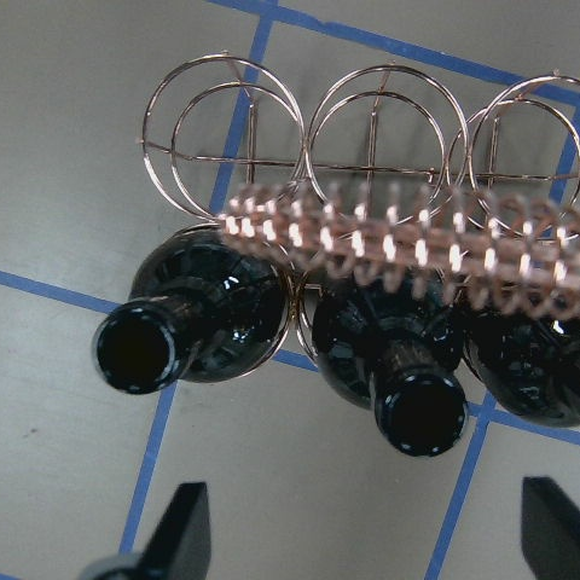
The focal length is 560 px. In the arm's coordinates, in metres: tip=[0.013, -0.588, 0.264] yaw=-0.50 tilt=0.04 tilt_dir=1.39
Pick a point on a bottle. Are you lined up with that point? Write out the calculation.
Bottle: pixel (203, 319)
Going straight down, the gripper lands at: (350, 409)
Gap right in the image ≈ -0.053 m
Gap up in the image ≈ 0.047 m
Image right, in the arm's axes = (cos(yaw), sin(yaw)) = (cos(-0.50), sin(-0.50)) = (0.878, -0.479)
Image up, in the arm's axes = (-sin(yaw), cos(yaw)) = (0.479, 0.878)
Move = gap right * image right + gap up * image up = -0.053 * (0.878, -0.479) + 0.047 * (0.479, 0.878) = (-0.024, 0.067) m
New position = tip + move = (0.013, -0.588) + (-0.024, 0.067) = (-0.011, -0.521) m
Length of the move = sqrt((-0.024)^2 + 0.067^2) = 0.071 m
Lined up (within 0.02 m)? 0.071 >= 0.02, so no
